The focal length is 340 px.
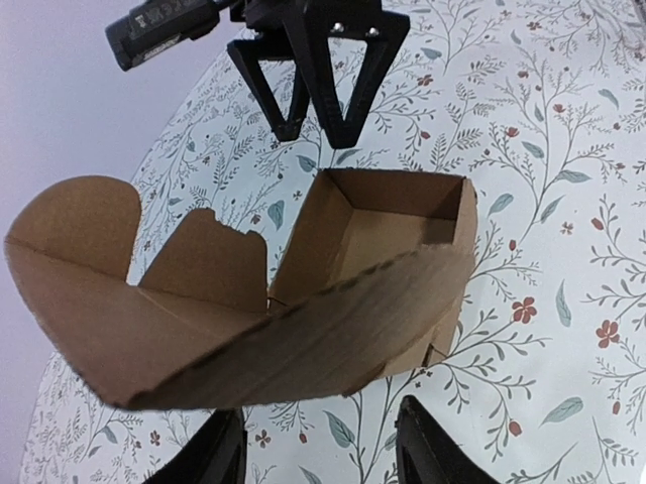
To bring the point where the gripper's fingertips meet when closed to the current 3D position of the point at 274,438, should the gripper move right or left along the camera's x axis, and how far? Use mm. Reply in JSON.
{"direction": "left", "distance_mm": 36}

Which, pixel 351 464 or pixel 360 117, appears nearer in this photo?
pixel 360 117

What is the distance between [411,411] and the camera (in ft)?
0.267

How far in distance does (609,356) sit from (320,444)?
20.8cm

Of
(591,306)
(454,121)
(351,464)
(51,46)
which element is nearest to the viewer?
(591,306)

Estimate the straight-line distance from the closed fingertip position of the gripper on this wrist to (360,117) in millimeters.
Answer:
146

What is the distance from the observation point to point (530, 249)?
0.701 ft

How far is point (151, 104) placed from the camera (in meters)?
0.526

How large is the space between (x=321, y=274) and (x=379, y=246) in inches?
1.94

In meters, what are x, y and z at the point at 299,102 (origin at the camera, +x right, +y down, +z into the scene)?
(-0.014, -0.093, 0.226)

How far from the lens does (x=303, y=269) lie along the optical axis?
0.800 feet

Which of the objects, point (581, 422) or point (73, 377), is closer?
point (581, 422)

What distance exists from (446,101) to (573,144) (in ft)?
0.423

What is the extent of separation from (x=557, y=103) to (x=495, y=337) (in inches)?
8.59

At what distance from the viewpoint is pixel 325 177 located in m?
0.251

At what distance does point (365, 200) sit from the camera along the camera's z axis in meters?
0.266

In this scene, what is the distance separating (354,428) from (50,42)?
61.5cm

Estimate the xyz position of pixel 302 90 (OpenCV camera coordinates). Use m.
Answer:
(-0.012, -0.101, 0.223)

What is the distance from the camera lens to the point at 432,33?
1.174ft

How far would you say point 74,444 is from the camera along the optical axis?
0.330m

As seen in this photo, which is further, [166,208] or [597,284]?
[166,208]

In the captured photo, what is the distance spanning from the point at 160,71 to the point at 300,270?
50.1cm

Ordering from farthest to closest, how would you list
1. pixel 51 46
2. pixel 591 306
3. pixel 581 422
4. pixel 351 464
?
1. pixel 51 46
2. pixel 351 464
3. pixel 591 306
4. pixel 581 422

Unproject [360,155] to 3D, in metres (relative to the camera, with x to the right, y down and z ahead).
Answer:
(0.038, -0.077, 0.319)

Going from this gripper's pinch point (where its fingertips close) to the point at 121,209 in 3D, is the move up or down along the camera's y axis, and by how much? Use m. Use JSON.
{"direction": "up", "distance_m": 0.065}

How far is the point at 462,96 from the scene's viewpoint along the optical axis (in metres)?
0.297

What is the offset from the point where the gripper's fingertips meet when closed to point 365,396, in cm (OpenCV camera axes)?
(3.1, 5.9, 12.9)
